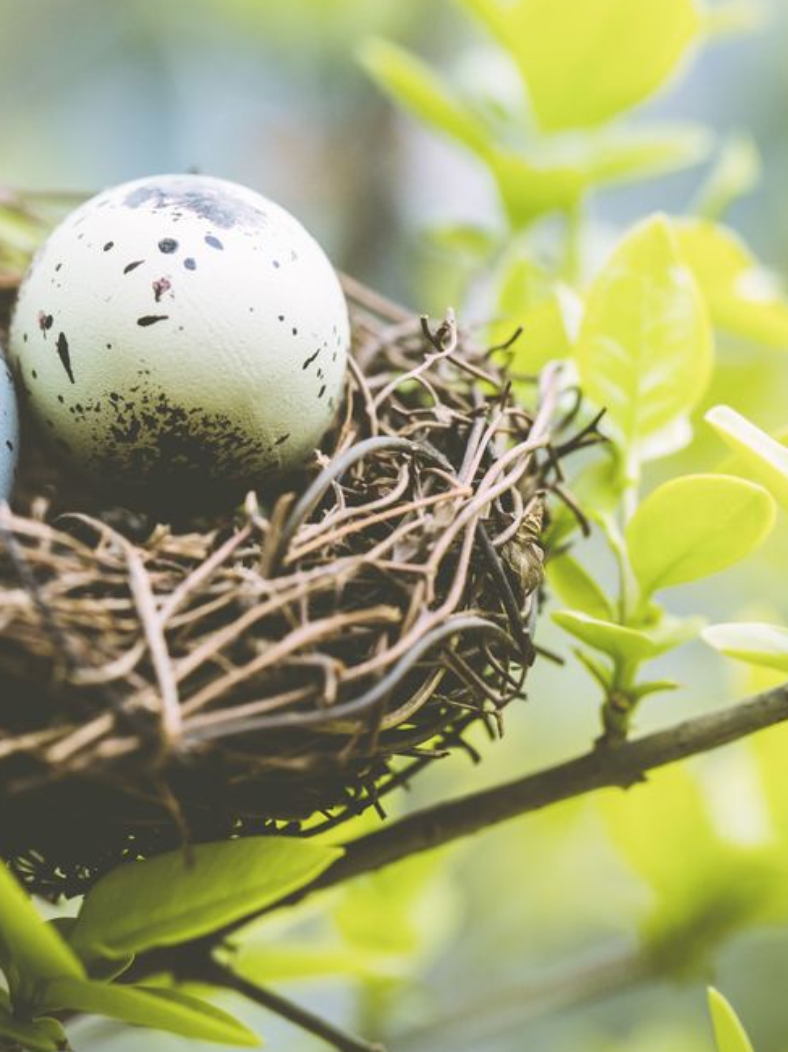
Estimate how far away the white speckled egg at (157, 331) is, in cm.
43.5
